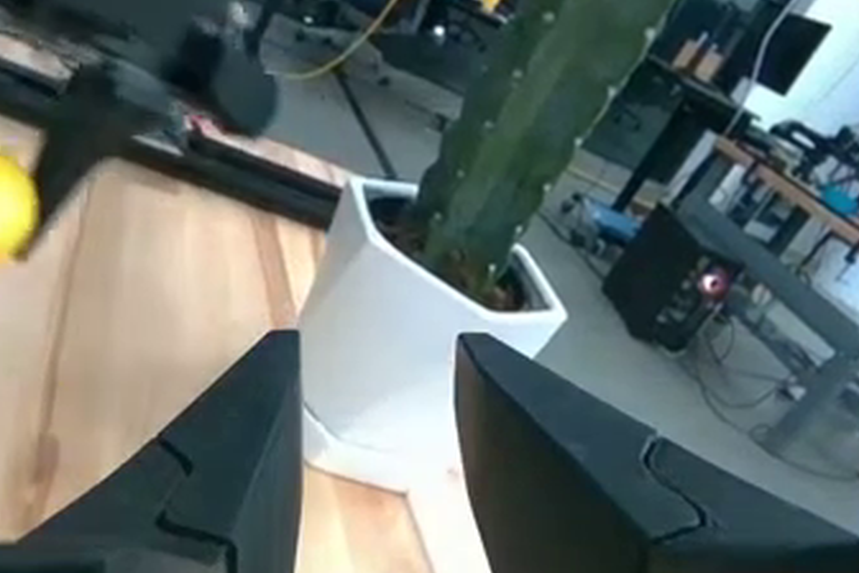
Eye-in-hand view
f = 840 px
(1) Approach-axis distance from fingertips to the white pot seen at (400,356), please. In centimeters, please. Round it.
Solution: 30
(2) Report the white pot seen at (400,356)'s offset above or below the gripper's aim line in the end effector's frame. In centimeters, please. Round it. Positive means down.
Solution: 17
